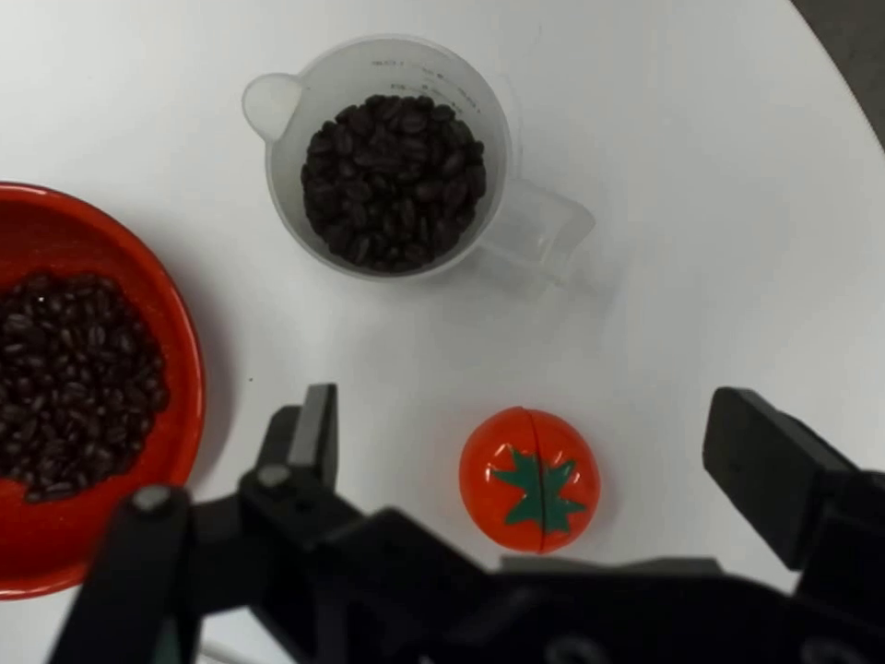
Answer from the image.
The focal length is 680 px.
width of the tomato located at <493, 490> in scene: 6 centimetres
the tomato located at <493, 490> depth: 27 centimetres
